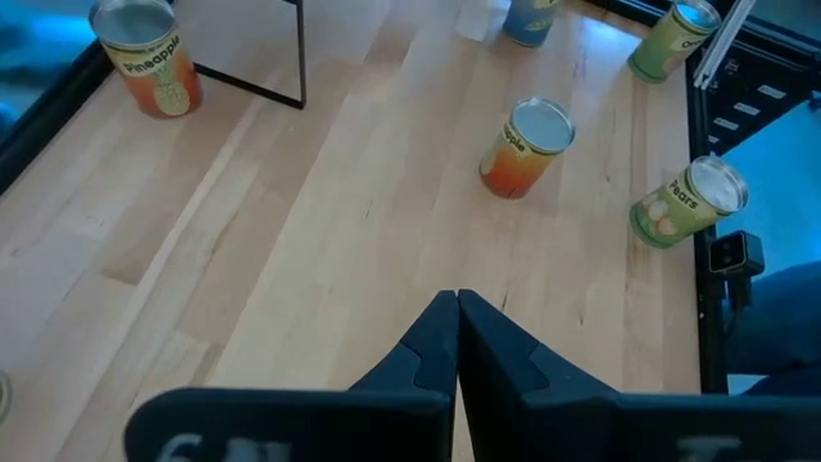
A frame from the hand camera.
Which way, and how far, should the hand shift sideways to be centered on the green-labelled can at column 706, row 194?
(A) 28.8 centimetres to the left (B) 28.8 centimetres to the right
B
Would moving the gripper 13 centimetres in its pointing direction leave it still before the green-labelled can at column 706, row 194?
(A) No (B) Yes
B
In gripper-forward terms, how far away is the orange can at column 135, row 27 from the tips?
(A) 14.7 centimetres (B) 30.6 centimetres
B
which way to nudge the arm for the orange can at column 135, row 27, left or right
(A) right (B) left
B
